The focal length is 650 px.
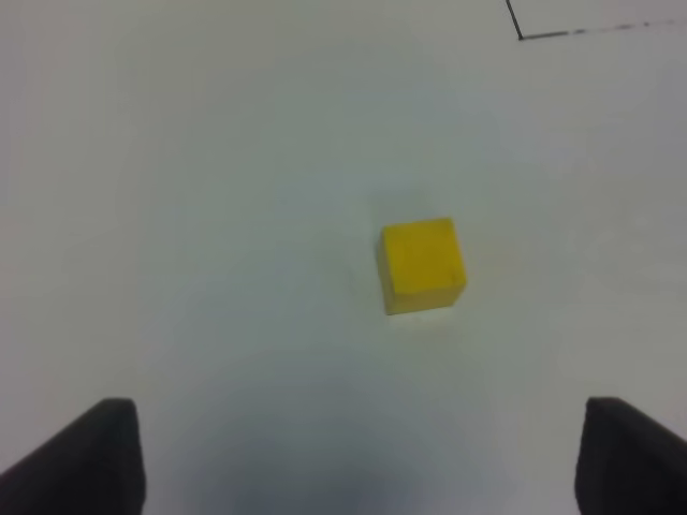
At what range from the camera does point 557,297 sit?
0.375 meters

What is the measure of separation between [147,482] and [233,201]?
6.63 inches

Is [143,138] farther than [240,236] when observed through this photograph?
Yes

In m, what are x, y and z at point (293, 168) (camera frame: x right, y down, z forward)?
(-0.036, -0.059, 0.416)

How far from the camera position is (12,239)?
0.386 meters

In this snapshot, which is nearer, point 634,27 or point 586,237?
point 586,237

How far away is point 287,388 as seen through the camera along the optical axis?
34.6 centimetres

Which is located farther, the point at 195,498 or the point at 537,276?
the point at 537,276

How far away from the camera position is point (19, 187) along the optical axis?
40.5 centimetres

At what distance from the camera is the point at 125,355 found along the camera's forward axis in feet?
1.158

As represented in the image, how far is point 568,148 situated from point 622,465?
1.148 ft

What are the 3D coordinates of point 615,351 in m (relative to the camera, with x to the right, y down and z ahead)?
(0.146, 0.049, 0.360)

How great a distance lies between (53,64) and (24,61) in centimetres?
2.1

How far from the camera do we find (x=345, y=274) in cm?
37.9

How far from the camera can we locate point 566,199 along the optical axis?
0.408 m

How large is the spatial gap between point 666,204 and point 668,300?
67 millimetres

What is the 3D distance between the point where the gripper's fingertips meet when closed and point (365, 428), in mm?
220

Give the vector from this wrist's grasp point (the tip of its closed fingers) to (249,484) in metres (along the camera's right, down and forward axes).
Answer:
(-0.053, 0.080, 0.199)

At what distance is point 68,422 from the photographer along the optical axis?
0.335 meters

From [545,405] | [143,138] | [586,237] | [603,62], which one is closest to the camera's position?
[545,405]

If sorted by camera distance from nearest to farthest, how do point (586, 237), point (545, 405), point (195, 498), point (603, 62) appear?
1. point (195, 498)
2. point (545, 405)
3. point (586, 237)
4. point (603, 62)

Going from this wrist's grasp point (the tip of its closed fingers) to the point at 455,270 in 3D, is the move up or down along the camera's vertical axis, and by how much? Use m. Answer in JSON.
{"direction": "up", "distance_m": 0.025}

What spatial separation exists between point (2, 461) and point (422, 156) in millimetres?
293

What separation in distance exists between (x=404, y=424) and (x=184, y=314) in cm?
13.5

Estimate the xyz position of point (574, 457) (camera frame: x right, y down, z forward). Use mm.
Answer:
(114, 99, 333)

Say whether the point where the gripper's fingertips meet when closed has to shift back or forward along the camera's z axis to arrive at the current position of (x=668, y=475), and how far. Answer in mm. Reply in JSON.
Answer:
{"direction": "back", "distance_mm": 29}

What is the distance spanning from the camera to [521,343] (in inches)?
14.21
